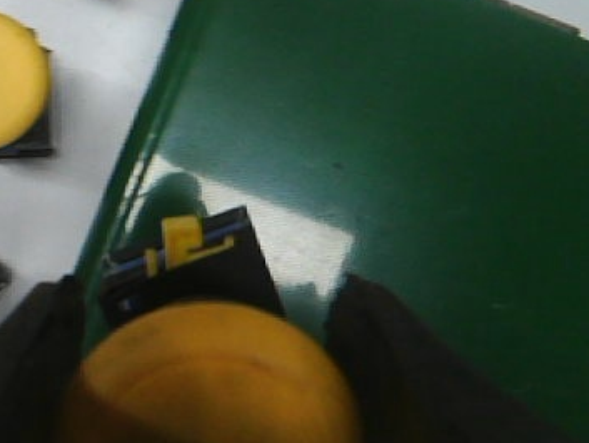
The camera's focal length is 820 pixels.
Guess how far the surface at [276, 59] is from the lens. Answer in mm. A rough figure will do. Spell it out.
two hundred thirty millimetres

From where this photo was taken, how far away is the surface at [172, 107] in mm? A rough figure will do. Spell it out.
two hundred twenty-six millimetres

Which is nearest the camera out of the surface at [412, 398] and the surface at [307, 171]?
the surface at [412, 398]

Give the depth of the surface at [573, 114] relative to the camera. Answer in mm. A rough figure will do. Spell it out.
two hundred forty-five millimetres

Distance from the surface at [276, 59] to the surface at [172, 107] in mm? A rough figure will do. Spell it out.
thirty-two millimetres

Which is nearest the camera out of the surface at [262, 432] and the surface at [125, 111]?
the surface at [262, 432]

